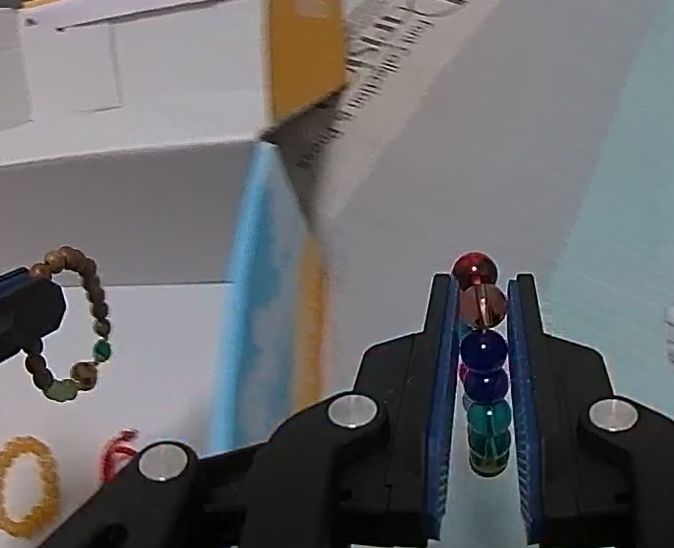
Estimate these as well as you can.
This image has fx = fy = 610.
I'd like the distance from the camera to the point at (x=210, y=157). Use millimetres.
The point at (x=210, y=157) sits about 309 millimetres away.
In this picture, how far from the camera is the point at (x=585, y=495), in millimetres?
66 millimetres or so.
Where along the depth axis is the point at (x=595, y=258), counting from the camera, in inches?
Approximately 13.5 inches.
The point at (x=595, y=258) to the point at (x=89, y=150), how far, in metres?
roughly 0.302 metres
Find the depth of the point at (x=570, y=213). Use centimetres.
Around 36.5 centimetres.
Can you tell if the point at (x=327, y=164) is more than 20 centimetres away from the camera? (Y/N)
Y.
